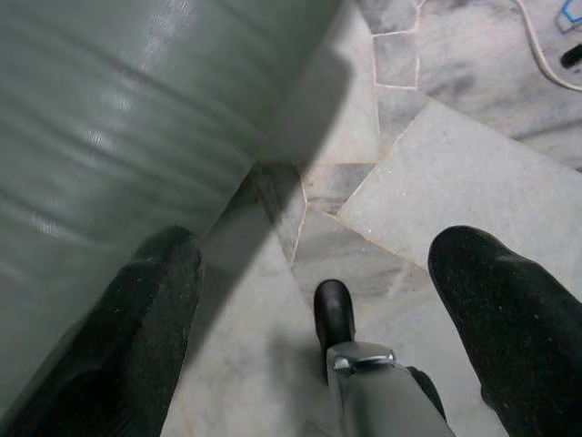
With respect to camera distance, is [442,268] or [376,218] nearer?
[442,268]

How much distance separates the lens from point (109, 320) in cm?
6.4

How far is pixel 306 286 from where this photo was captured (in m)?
0.704

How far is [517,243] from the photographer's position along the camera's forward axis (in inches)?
27.02

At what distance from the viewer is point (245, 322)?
710 mm

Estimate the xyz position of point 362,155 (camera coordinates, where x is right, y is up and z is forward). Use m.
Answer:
(0.129, 0.123, 0.709)

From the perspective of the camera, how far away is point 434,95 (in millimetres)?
708

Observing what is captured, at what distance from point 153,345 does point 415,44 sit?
78.5 centimetres

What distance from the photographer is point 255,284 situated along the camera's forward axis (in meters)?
0.711

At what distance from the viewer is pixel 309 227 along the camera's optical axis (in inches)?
27.92

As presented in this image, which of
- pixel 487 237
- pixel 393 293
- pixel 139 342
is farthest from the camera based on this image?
pixel 393 293

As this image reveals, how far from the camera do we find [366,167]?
2.322 ft

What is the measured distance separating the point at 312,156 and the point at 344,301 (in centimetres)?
28.0

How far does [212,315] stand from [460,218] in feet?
1.653

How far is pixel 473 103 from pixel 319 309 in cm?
48.5

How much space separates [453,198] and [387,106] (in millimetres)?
213

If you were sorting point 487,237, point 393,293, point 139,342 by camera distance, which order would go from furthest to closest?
1. point 393,293
2. point 487,237
3. point 139,342

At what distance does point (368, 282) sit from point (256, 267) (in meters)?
0.213

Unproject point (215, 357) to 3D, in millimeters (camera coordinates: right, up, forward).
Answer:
(-153, -263, 713)

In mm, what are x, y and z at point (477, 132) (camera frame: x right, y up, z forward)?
(346, 165, 700)

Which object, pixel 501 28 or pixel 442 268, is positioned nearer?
pixel 442 268

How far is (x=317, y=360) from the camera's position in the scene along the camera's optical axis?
699 millimetres

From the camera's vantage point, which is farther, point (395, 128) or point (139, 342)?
point (395, 128)
